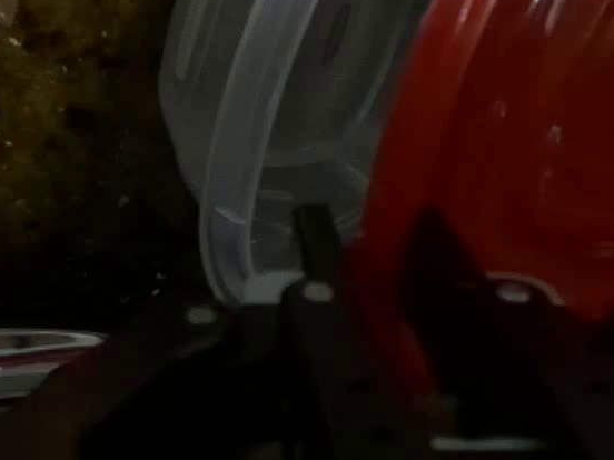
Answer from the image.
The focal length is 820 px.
Is pixel (295, 321) less than 70 millimetres out from the lens?
no
Verify: pixel (465, 287) has smaller depth from the camera than pixel (29, 133).
yes
Find the distance between pixel (159, 109) and the camera. In mm, please.
282 millimetres
whats closer to the camera pixel (326, 248) or pixel (112, 182)
pixel (326, 248)
If I'm looking through this camera, how far away is pixel (393, 227) (mm)?
154 millimetres
